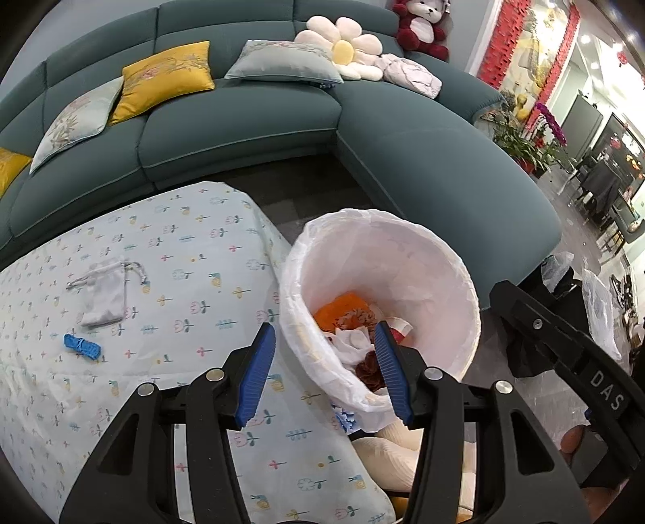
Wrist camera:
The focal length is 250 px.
Depth order question: does the spot at pixel column 510, row 317 come after the spot at pixel column 345, row 389 going away from the camera? True or false? -> false
How much distance separates the camera from the spot at pixel column 379, row 113 in centimetres? A rough figure will do. Digits only. -> 70
Depth of the spot at pixel column 492, row 148 minus depth of the spot at pixel column 435, row 203 in centimetres? A rough figure will do. Digits only. -> 21
Is the spot at pixel column 116, row 232 farther from the camera than the spot at pixel column 130, row 294, or is it the other way around? -> spot at pixel column 116, row 232
Length of the straight line joining the spot at pixel column 435, row 203 and the spot at pixel column 379, row 113 in centimetres? A rough figure will do. Digits only. -> 41
